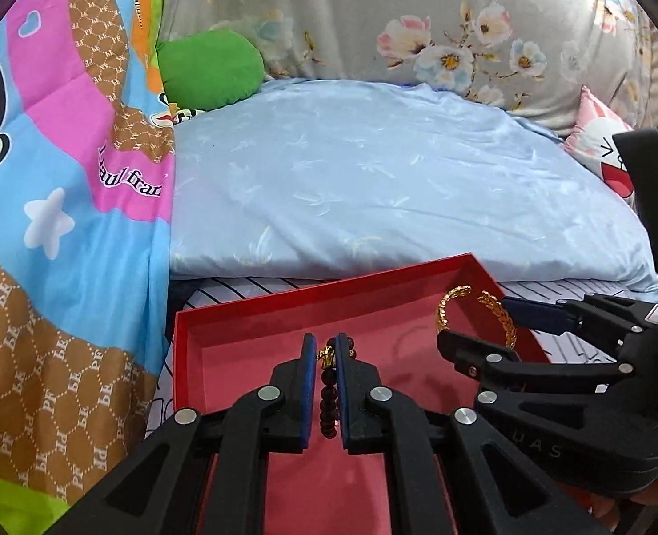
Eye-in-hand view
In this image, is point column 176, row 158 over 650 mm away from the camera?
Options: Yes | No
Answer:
No
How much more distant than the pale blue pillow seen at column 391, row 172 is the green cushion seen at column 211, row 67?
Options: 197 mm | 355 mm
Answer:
197 mm
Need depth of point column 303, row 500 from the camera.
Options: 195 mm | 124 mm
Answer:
124 mm
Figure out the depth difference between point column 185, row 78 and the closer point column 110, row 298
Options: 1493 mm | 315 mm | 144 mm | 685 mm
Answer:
315 mm
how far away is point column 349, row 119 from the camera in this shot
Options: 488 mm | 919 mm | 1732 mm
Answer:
488 mm
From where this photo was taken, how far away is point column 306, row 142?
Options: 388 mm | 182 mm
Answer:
388 mm
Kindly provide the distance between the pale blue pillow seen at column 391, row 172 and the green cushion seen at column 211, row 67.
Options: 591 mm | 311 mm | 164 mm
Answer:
591 mm
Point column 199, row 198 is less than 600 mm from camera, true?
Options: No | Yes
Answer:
Yes
